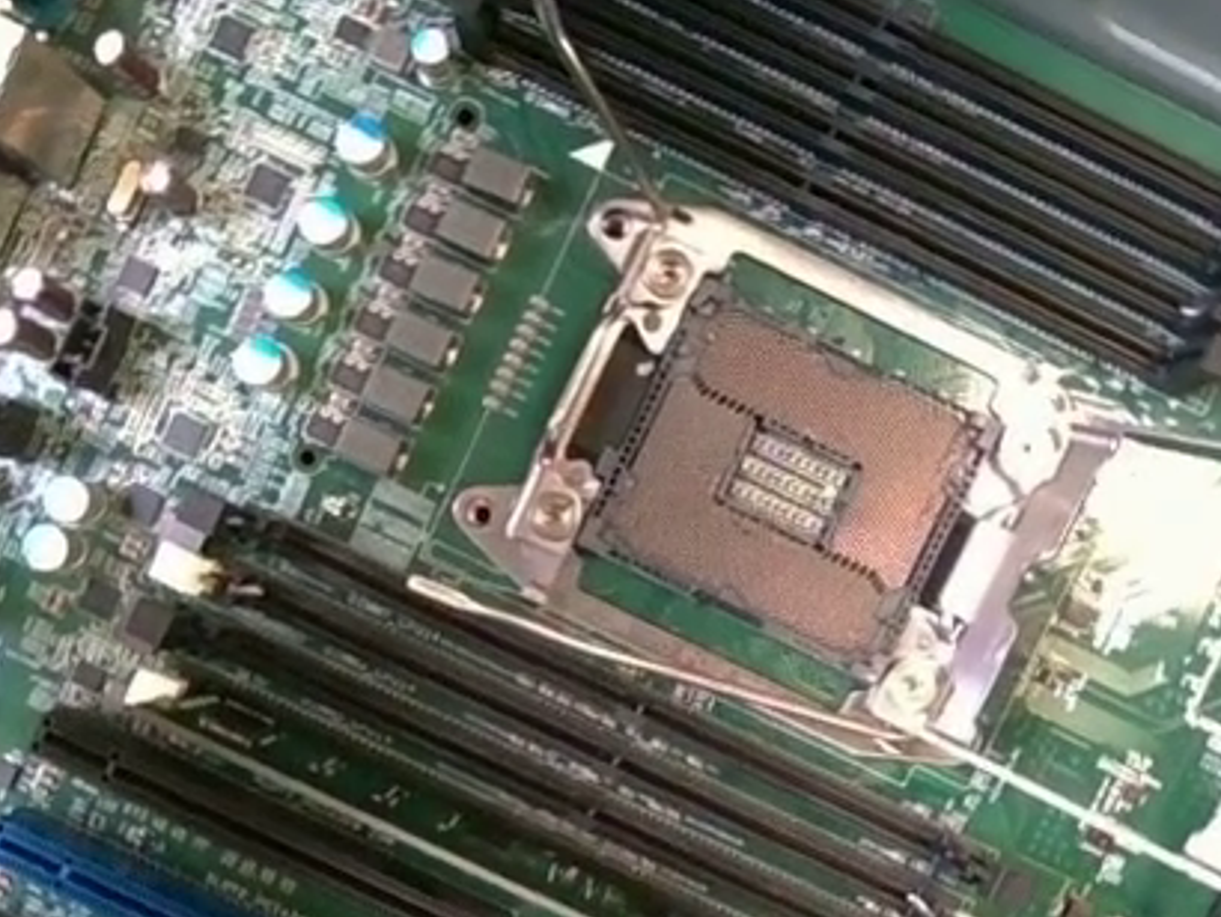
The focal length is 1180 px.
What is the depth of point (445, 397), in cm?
21.0
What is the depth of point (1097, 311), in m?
0.205
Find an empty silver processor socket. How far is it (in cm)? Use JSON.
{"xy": [778, 457], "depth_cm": 21.0}
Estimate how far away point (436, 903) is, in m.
0.206
